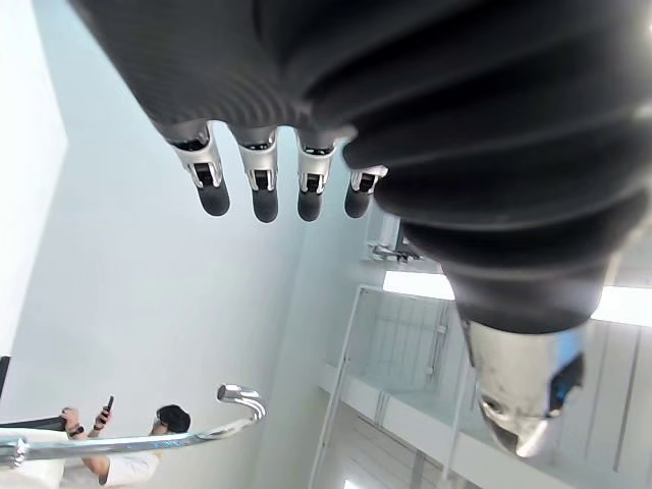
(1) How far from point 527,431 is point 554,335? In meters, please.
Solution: 0.055 m
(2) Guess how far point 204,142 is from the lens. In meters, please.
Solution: 0.109 m
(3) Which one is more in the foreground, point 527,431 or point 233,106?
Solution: point 233,106
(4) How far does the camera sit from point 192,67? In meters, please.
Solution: 0.065 m
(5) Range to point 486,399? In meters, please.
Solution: 0.108 m
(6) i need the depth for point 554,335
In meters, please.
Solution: 0.074 m
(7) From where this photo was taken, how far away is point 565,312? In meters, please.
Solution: 0.069 m
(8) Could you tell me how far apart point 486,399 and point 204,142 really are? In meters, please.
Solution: 0.135 m
